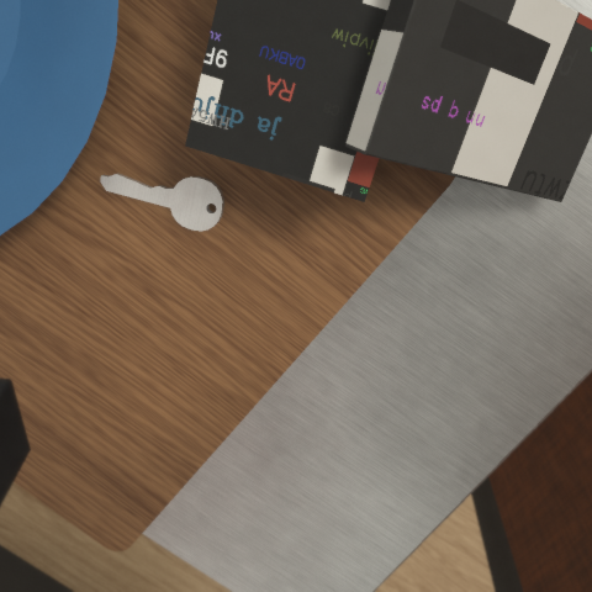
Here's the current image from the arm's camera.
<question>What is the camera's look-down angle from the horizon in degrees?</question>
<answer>Roughly 71 deg.</answer>
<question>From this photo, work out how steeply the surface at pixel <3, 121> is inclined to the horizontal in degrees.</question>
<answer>Roughly 21 deg.</answer>
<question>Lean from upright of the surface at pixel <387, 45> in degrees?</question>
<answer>Roughly 37 deg.</answer>
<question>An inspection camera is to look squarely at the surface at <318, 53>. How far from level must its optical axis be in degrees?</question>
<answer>Roughly 90 deg.</answer>
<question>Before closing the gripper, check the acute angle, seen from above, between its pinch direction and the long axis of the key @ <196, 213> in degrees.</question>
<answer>Roughly 13 deg.</answer>
